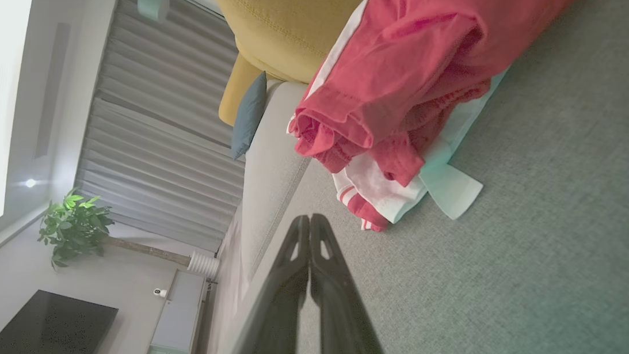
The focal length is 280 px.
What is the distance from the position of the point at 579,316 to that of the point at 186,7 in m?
4.060

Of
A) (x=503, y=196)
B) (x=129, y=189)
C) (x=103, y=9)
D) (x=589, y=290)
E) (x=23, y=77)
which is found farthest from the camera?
(x=129, y=189)

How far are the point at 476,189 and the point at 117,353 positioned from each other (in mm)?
3131

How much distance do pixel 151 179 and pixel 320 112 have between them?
4241mm

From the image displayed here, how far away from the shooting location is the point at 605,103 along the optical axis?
12.3 cm

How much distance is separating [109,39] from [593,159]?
427.2 centimetres

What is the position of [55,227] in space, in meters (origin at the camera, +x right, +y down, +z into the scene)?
(-2.752, 0.531, 2.831)

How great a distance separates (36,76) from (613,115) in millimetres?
4000

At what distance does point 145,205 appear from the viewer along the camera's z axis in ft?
12.620

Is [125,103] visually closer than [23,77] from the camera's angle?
No

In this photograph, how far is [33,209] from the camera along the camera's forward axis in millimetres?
3352

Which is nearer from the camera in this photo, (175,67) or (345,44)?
(345,44)

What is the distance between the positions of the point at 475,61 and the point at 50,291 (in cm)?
366.7

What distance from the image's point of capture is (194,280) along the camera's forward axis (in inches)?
119.97

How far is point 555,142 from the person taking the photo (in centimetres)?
13.5

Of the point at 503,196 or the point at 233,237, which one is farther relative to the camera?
the point at 233,237

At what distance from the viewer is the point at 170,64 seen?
3.441 m

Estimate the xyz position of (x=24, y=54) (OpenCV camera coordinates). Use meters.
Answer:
(-2.560, -1.087, 2.408)

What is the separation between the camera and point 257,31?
1.810 ft

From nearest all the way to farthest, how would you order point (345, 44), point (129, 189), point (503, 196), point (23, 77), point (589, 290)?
point (589, 290) → point (503, 196) → point (345, 44) → point (23, 77) → point (129, 189)

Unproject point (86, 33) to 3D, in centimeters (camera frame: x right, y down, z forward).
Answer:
(-251.1, -158.4, 310.1)

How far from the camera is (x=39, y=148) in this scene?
3143mm

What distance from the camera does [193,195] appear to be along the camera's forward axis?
155.54 inches
